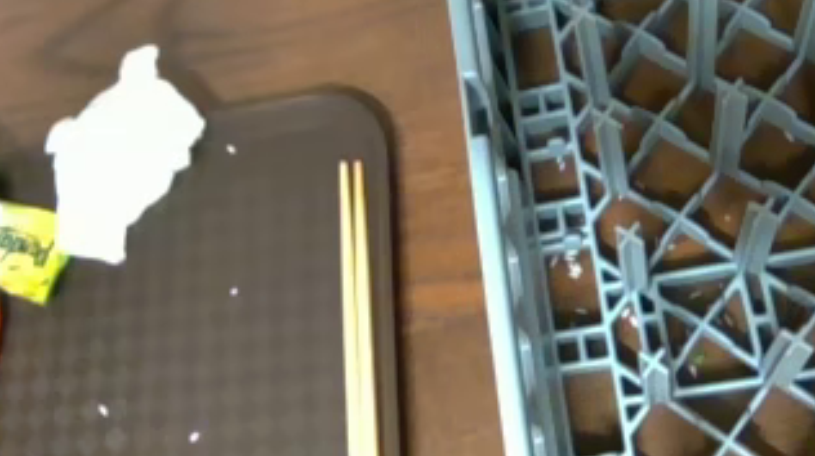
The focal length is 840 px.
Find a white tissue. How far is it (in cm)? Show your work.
Location: (122, 145)
Opposite edges: (56, 239), (164, 82)
Span in the image = √((164 - 56)² + (239 - 82)²) = 191 px
Physical span ≈ 11.6 cm
Depth = focal length × physical span / span in the image = 840 × 11.6 / 191 = 51.0 cm
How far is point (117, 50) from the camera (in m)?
0.555
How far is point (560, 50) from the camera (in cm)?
45.2
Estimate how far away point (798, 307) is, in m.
0.385
